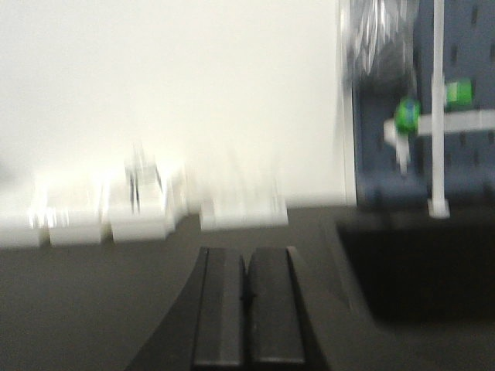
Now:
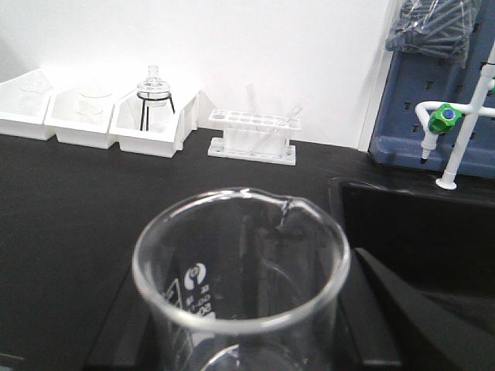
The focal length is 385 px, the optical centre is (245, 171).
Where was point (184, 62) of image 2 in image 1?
[168, 149]
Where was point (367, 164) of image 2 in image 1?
[359, 210]
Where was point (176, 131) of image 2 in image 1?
[167, 204]
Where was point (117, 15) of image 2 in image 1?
[104, 119]
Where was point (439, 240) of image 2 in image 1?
[451, 267]
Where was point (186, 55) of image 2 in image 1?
[169, 142]
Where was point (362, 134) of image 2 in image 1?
[346, 185]
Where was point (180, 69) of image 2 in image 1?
[165, 156]
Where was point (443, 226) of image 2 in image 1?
[449, 251]
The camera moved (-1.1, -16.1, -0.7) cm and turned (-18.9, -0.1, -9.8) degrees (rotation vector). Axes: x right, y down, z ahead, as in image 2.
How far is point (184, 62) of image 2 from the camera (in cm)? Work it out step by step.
Same point in image 1: (168, 149)
Lens distortion: small
With the camera's turn undone = (168, 149) rotated by (18.9, 0.1, 9.8) degrees = (179, 0)
Parallax in y = 0 - 62 = -62 px
Pixels from centre = 0 - 171 = -171 px
Depth = (focal length × move down - pixels from centre × move ahead) / parallax = (385 × (-16.1) - (-171) × (-0.7)) / (-62) = (-6198.5 - 119.7) / (-62) = -6318.2 / (-62) = 101.9 cm
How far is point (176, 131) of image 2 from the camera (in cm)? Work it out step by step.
Same point in image 1: (167, 204)
Lens distortion: small
With the camera's turn undone = (167, 204) rotated by (18.9, 0.1, 9.8) degrees = (172, 61)
Parallax in y = 61 - 131 = -70 px
Pixels from centre = 61 - 171 = -110 px
Depth = (focal length × move down - pixels from centre × move ahead) / parallax = (385 × (-16.1) - (-110) × (-0.7)) / (-70) = (-6198.5 - 77) / (-70) = -6275.5 / (-70) = 89.7 cm
